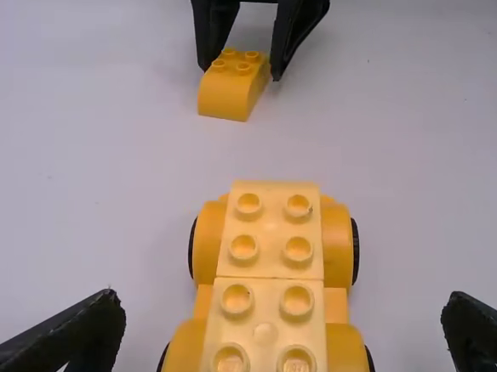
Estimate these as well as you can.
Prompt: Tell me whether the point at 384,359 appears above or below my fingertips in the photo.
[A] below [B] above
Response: [A] below

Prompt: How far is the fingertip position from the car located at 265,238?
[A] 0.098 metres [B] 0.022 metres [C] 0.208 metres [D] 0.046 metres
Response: [B] 0.022 metres

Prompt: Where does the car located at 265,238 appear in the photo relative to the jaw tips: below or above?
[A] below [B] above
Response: [B] above

